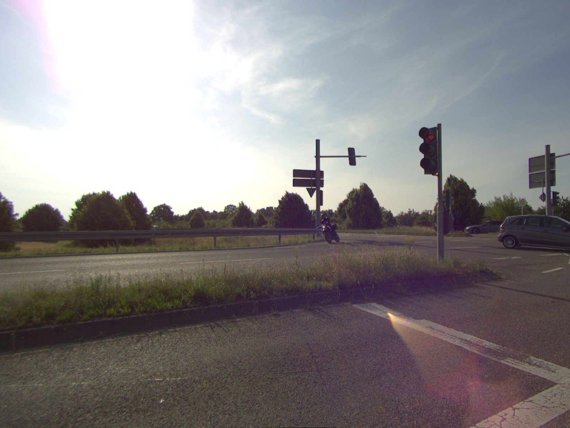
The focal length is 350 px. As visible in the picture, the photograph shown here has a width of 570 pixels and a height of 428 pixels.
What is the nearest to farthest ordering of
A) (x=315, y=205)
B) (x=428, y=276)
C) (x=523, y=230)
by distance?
(x=428, y=276)
(x=523, y=230)
(x=315, y=205)

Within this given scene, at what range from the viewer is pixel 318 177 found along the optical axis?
27367 mm

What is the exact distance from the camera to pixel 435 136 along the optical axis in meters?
8.85

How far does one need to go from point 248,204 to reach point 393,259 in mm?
72491

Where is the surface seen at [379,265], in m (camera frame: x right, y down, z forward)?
(2.10, 1.09, 7.64)

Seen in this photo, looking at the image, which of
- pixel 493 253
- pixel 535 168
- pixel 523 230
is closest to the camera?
pixel 493 253

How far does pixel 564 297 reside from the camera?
619 centimetres

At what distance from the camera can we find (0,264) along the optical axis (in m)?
9.76

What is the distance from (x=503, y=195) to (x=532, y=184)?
34.6m

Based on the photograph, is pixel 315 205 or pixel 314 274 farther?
pixel 315 205

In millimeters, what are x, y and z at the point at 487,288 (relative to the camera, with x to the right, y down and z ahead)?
(4147, 1467, 6934)

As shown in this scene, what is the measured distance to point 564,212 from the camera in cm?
6438

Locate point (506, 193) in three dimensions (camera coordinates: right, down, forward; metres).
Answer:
(43.76, -3.87, 66.75)

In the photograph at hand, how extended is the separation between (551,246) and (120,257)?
1841 cm

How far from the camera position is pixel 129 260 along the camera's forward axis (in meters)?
10.6

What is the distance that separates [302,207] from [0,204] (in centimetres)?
4681

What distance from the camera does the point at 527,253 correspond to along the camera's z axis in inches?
521

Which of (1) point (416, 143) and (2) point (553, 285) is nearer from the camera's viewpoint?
(2) point (553, 285)

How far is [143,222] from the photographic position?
57.9 metres

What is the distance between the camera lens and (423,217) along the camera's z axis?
225 ft

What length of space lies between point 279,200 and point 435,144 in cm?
5889

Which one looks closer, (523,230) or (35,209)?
(523,230)

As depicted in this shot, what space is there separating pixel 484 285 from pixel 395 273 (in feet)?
6.59
